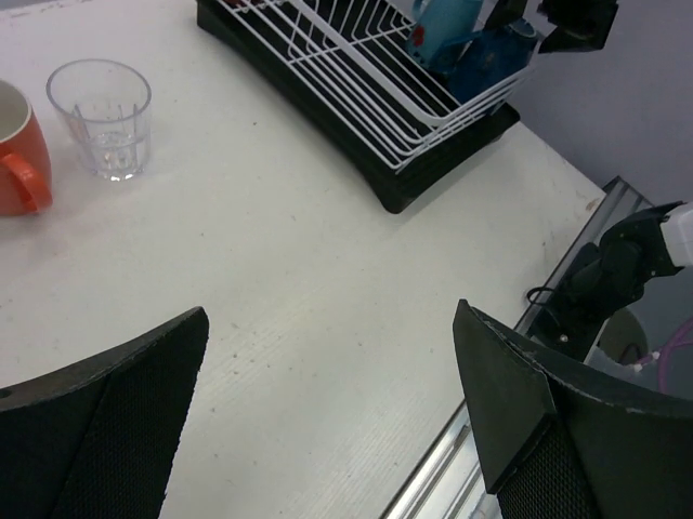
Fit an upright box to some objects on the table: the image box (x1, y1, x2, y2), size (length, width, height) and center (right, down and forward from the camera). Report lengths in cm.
1. clear plastic cup: [47, 59, 152, 181], [8.1, 7.4, 8.6], [-23.5, -13.2, 42.1] cm

